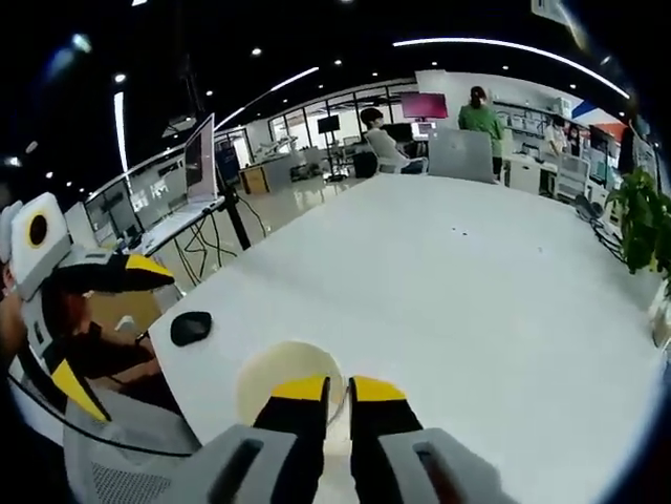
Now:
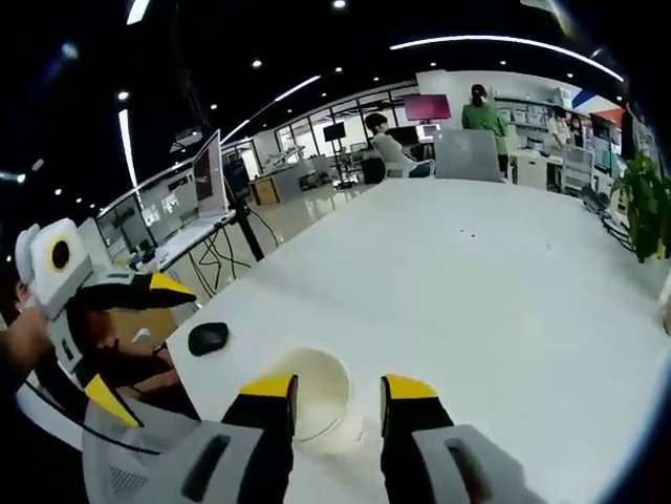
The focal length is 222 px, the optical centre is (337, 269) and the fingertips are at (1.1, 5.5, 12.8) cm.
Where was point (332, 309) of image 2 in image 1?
[321, 301]
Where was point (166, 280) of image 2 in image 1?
[144, 261]
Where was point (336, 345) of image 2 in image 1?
[324, 339]
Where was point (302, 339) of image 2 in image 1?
[291, 332]
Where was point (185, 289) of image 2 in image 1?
[163, 270]
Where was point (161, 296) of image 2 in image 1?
[136, 276]
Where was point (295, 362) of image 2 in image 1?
[288, 357]
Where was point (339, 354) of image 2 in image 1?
[329, 349]
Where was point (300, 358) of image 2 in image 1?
[290, 352]
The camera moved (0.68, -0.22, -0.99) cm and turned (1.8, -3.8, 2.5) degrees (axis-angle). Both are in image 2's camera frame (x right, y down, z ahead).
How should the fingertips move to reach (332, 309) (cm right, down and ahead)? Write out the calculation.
Same point in image 1: (321, 301)
Lens distortion: small
With the camera's turn undone = (321, 301) rotated by (-1.8, 3.8, -2.5) degrees = (337, 308)
Shift in x = 337 - 332 = 5 px, too small to triangulate
Estimated depth ≈ 36.3 cm
Right of the camera = (x - centre x) · depth / focal length = (332 - 337) · 36.3 / 222 = -0.8 cm
Down from the camera = (y - centre y) · depth / focal length = (309 - 269) · 36.3 / 222 = 6.5 cm
Offset = (right, down, depth) - fingertips = (-0.8, 6.5, 36.3) - (1.1, 5.5, 12.8) = (-1.9, 1.0, 23.5) cm
Would closing now pinch that exact spot? no
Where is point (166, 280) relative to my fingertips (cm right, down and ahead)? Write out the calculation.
Same point in image 1: (144, 261)
Lens distortion: too large to triangulate
Estimated depth ≈ 15.6 cm
Right of the camera ≈ -15.4 cm
Down from the camera ≈ 1.0 cm
Offset = (right, down, depth) - fingertips = (-15.4, 1.0, 15.6) - (1.1, 5.5, 12.8) = (-16.5, -4.5, 2.8) cm
Would closing now pinch that exact spot? no
